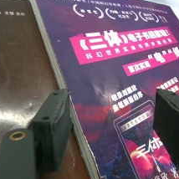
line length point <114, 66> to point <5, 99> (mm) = 78
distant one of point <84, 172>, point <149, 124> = point <149, 124>
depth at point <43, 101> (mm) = 109
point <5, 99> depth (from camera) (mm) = 101
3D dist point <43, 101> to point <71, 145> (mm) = 30
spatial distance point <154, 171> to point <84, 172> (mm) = 43
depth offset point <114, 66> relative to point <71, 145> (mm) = 35
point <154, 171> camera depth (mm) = 108
